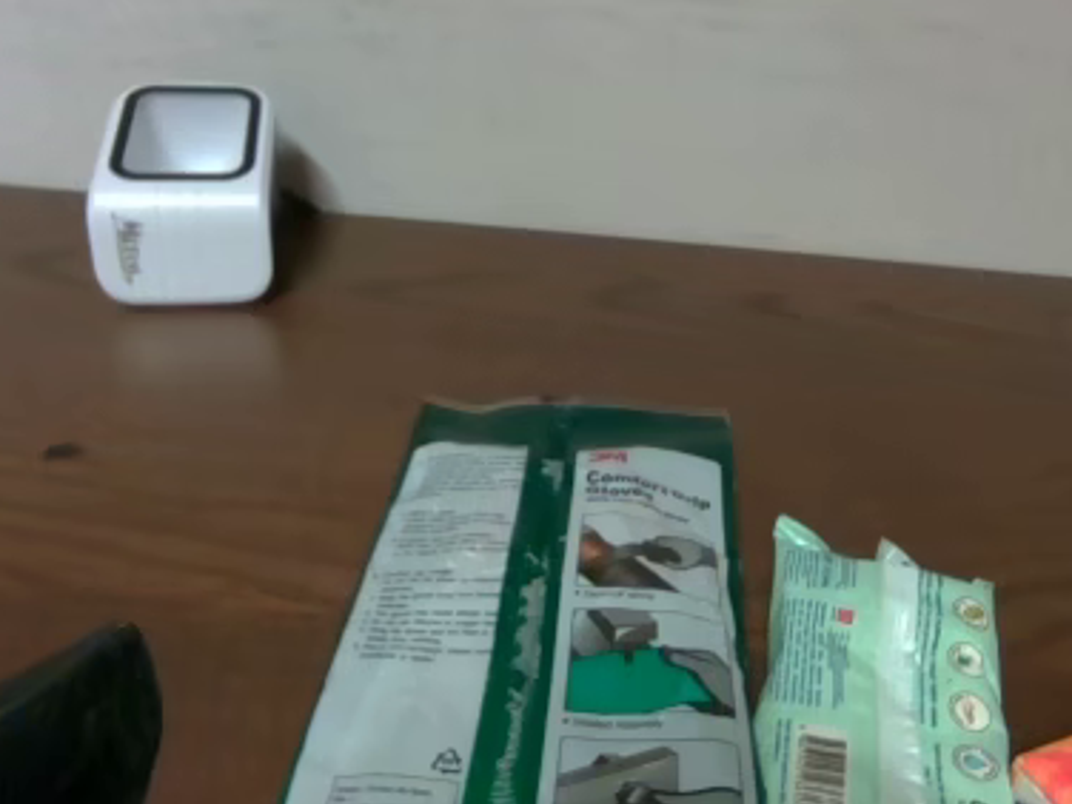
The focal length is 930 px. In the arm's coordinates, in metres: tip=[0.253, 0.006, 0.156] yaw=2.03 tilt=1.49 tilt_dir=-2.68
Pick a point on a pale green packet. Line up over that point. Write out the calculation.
Pale green packet: pixel (882, 697)
Where the gripper would land: below the picture
Offset right in the picture ~ 0.091 m
Offset up in the picture ~ 0.135 m
Picture right, in the arm's axes = (cos(yaw), sin(yaw)) = (cos(2.03), sin(2.03)) = (-0.443, 0.896)
Picture up, in the arm's axes = (-sin(yaw), cos(yaw)) = (-0.896, -0.443)
Move = offset right * picture right + offset up * picture up = 0.091 * (-0.443, 0.896) + 0.135 * (-0.896, -0.443) = (-0.161, 0.022) m
Target = tip + move = (0.253, 0.006) + (-0.161, 0.022) = (0.092, 0.028) m
Distance to move = sqrt((-0.161)**2 + 0.022**2) = 0.162 m
Lined up before moving (within 0.02 m)? 0.162 >= 0.02, so no
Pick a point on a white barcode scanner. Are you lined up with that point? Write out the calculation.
White barcode scanner: pixel (186, 195)
Where the gripper would land: below the picture
Offset right in the picture ~ -0.211 m
Offset up in the picture ~ 0.373 m
Picture right, in the arm's axes = (cos(yaw), sin(yaw)) = (cos(2.03), sin(2.03)) = (-0.443, 0.896)
Picture up, in the arm's axes = (-sin(yaw), cos(yaw)) = (-0.896, -0.443)
Move = offset right * picture right + offset up * picture up = -0.211 * (-0.443, 0.896) + 0.373 * (-0.896, -0.443) = (-0.241, -0.354) m
Target = tip + move = (0.253, 0.006) + (-0.241, -0.354) = (0.012, -0.348) m
Distance to move = sqrt((-0.241)**2 + (-0.354)**2) = 0.428 m
Lined up (within 0.02 m)? 0.428 >= 0.02, so no
